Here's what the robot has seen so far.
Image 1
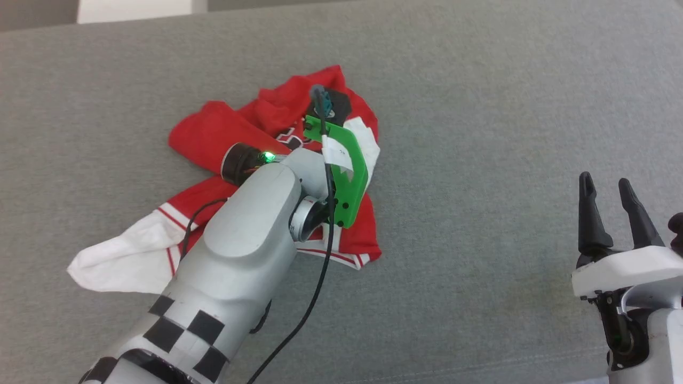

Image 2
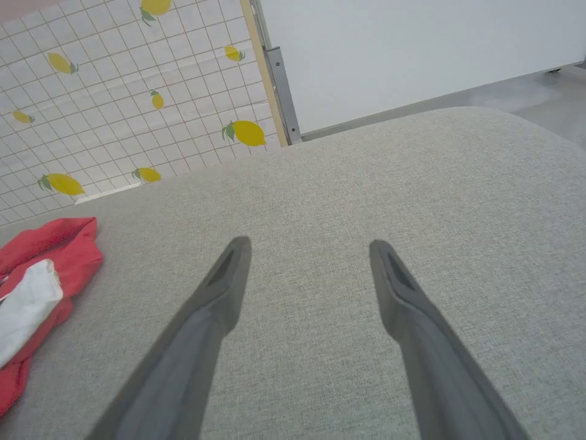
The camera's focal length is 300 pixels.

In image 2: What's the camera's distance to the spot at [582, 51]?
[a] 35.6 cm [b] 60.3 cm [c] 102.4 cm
[c]
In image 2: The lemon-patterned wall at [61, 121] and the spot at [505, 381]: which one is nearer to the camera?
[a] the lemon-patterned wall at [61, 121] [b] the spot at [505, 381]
[b]
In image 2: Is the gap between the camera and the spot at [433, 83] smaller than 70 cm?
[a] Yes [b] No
[b]
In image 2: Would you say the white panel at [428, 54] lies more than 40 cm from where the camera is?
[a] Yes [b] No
[a]
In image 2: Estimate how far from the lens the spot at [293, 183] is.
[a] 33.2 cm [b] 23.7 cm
[a]
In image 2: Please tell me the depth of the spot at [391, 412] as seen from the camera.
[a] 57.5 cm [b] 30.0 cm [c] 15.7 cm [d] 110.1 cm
[c]
